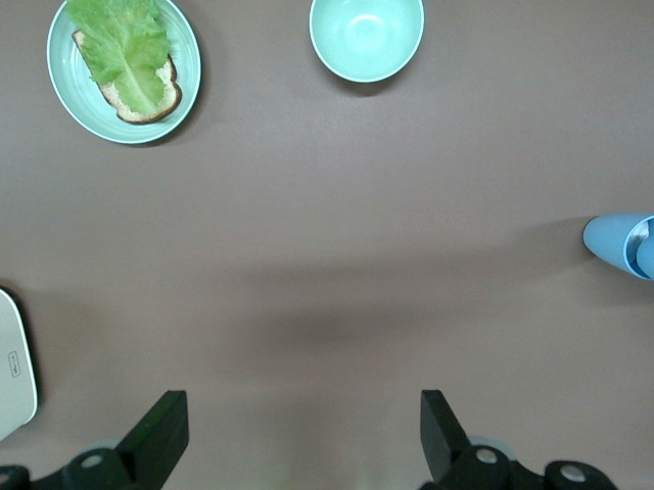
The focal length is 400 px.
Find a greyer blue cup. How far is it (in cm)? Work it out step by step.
Pixel: (614, 237)
Opposite edges: (618, 214), (618, 267)
Apparent size = 267 - 214 = 53 px
Real size ≈ 6.8 cm
Depth = focal length · real size / apparent size = 400 · 6.8 / 53 = 51.3 cm
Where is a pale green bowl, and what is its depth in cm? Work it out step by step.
Pixel: (364, 40)
Opposite edges: (312, 41), (419, 41)
Apparent size = 419 - 312 = 107 px
Real size ≈ 12.9 cm
Depth = focal length · real size / apparent size = 400 · 12.9 / 107 = 48.2 cm
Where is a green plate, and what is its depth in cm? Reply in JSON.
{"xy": [80, 96], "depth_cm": 52.9}
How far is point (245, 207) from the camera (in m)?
0.562
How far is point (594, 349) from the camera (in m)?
0.587
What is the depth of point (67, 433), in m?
0.637
